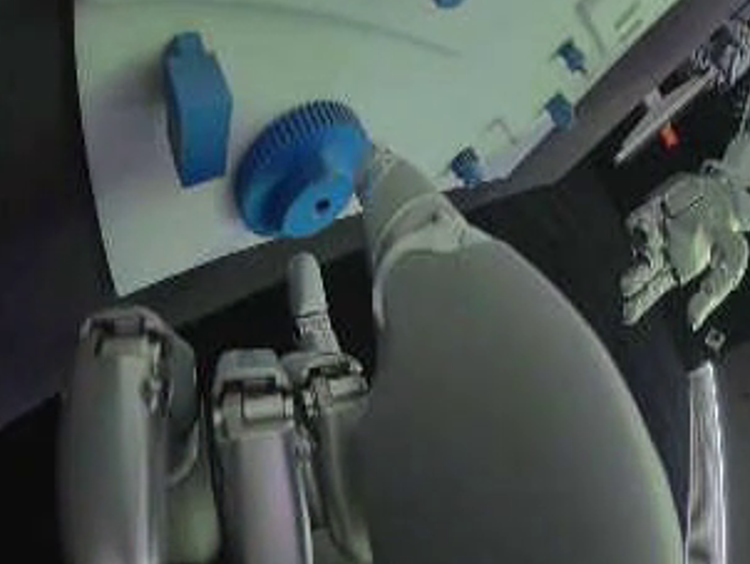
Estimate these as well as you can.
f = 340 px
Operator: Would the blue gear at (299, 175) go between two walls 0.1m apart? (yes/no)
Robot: yes
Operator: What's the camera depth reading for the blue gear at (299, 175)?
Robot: 0.116m
